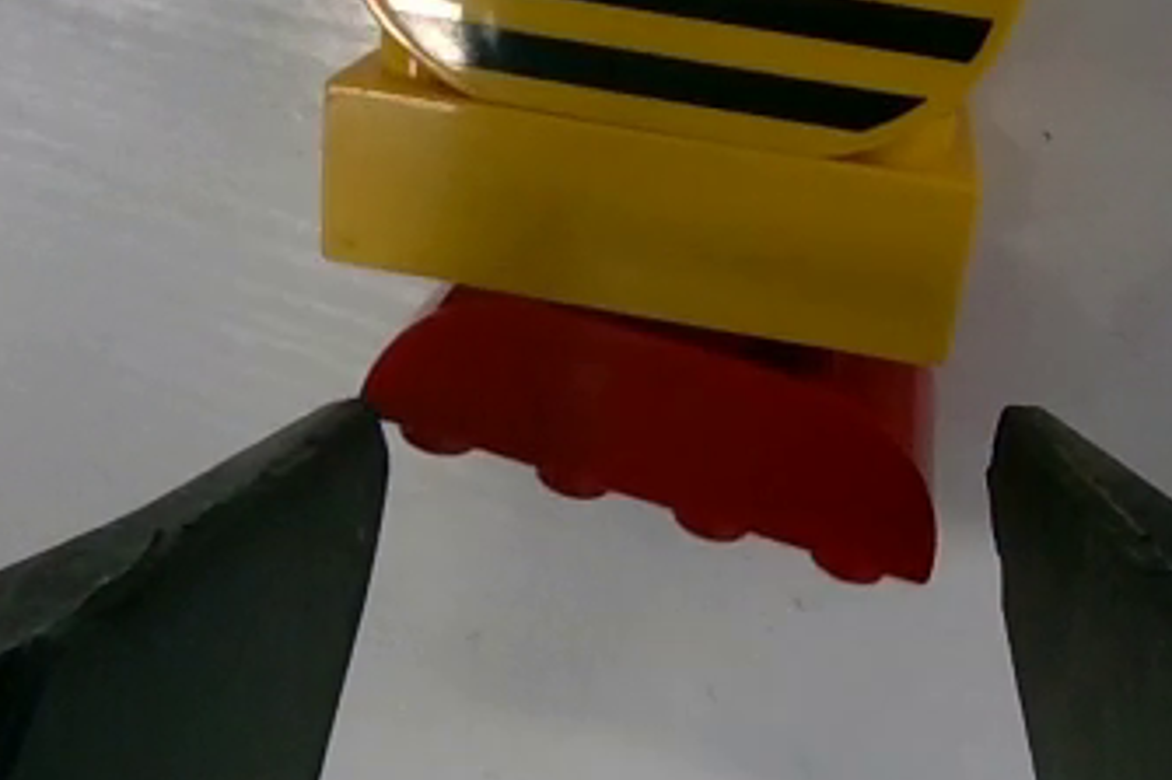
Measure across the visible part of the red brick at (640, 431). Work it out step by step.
Physical span ≈ 5.9 cm
Edges: (365, 383), (930, 483)
Apparent span = √((930 - 365)² + (483 - 383)²) = 574 px
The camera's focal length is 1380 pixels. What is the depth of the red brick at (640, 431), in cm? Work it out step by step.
Distance from the camera = focal length × physical span / apparent span = 1380 × 5.9 / 574 = 14.2 cm
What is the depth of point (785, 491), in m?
0.140
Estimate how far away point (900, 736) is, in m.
0.192
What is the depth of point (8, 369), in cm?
18.7
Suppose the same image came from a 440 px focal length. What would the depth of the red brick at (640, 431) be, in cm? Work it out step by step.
Distance from the camera = focal length × physical span / apparent span = 440 × 5.9 / 574 = 4.5 cm
